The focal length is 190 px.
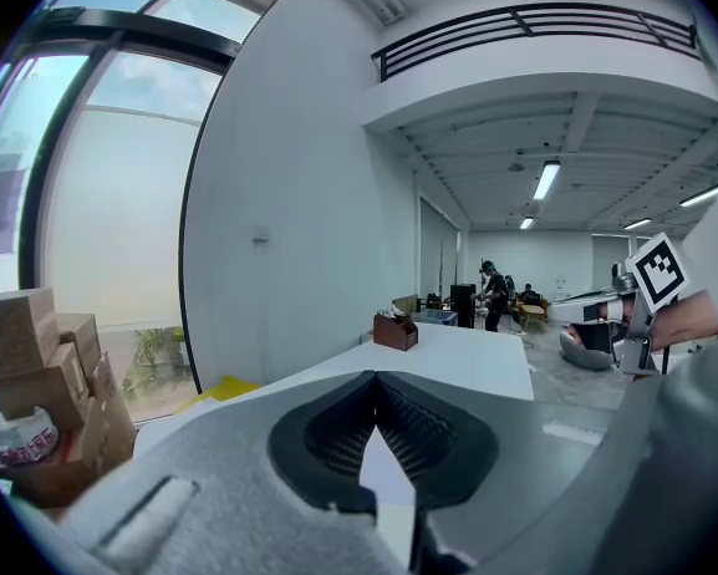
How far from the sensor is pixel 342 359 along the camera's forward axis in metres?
0.623

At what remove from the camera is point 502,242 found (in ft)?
13.205

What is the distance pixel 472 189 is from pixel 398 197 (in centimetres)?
207.4

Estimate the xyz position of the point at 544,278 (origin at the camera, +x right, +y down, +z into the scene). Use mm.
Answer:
(4631, -197, 3479)

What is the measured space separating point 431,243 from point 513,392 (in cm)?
319.8

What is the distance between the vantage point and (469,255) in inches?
177.91

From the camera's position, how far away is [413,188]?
2.245 meters

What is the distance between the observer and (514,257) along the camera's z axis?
3.879 metres

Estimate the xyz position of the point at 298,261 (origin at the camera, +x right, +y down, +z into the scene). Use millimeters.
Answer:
(-370, -153, 1109)

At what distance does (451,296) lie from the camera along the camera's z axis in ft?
10.270

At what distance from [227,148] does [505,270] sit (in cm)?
555.4

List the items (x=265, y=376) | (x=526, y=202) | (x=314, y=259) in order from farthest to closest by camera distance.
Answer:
(x=526, y=202) → (x=314, y=259) → (x=265, y=376)

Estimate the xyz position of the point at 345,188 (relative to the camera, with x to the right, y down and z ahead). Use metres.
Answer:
(-0.111, -0.759, 1.335)

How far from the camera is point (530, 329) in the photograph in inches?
118.25

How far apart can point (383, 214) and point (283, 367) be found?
5.087 feet

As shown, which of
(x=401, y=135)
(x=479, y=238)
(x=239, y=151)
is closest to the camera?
(x=239, y=151)

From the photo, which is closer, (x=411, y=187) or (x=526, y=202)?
(x=411, y=187)

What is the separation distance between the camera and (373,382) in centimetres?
10.0

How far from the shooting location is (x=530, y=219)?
320.9 centimetres

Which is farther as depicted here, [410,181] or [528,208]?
[528,208]

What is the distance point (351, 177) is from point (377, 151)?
564mm

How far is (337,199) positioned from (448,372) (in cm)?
127.5

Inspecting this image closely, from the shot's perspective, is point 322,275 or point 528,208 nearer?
point 322,275
